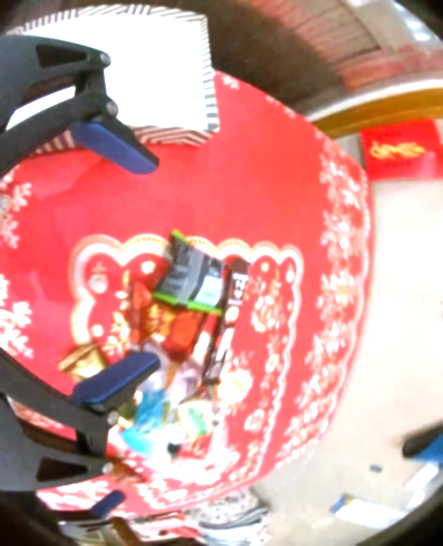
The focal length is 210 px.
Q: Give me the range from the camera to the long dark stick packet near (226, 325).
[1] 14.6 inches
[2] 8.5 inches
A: 2
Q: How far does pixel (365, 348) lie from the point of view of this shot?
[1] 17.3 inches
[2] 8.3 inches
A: 1
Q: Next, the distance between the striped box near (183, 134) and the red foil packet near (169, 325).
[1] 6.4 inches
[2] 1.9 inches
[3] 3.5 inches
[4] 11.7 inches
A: 1
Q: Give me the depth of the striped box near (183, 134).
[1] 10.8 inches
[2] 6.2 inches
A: 2
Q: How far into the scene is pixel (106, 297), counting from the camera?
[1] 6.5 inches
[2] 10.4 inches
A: 1
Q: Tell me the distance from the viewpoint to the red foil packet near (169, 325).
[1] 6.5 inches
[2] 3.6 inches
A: 1
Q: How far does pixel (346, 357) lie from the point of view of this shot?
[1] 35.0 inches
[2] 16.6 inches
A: 2
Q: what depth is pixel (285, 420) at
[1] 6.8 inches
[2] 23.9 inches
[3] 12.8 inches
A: 3
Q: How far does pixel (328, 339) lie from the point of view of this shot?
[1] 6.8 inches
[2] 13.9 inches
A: 2
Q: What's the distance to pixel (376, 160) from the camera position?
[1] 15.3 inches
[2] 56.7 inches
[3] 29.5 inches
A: 1
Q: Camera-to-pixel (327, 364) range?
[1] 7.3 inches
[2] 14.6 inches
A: 2
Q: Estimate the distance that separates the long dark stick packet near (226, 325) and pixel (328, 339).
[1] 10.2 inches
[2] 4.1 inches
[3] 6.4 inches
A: 1
